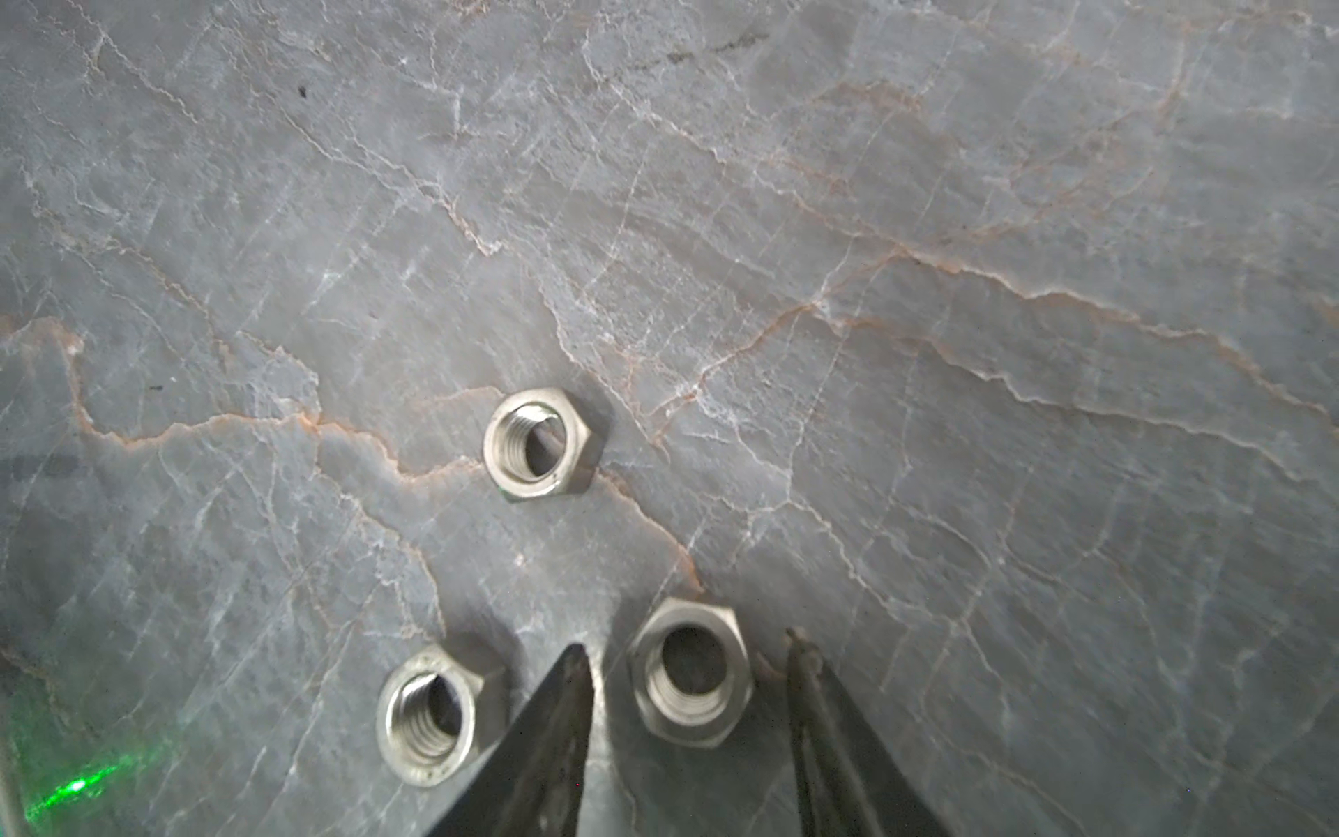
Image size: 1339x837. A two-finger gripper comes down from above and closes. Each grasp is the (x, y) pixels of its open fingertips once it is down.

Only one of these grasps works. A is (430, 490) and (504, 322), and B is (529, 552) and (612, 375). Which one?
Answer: B

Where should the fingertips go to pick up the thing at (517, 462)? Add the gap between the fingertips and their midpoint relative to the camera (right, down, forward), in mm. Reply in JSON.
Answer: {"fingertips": [[524, 553], [577, 354]], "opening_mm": 46, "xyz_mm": [-32, 11, 114]}

